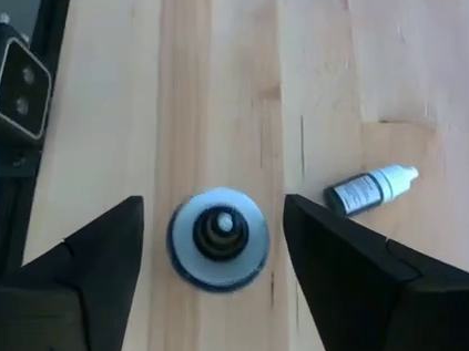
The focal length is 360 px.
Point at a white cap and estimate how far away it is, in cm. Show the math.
Location: (395, 176)
Endpoints: (391, 167), (403, 193)
Size in pixels = √((403 - 391)² + (193 - 167)²) = 29 px
True size ≈ 1.5 cm
Depth = focal length × true size / size in pixels = 360 × 1.5 / 29 = 18.6 cm
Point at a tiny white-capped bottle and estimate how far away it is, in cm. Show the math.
Location: (370, 188)
Endpoints: (366, 173), (379, 205)
Size in pixels = √((379 - 366)² + (205 - 173)²) = 35 px
True size ≈ 1.7 cm
Depth = focal length × true size / size in pixels = 360 × 1.7 / 35 = 17.5 cm
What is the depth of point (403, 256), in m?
0.068
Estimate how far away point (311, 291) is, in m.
0.089
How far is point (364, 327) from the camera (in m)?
0.069
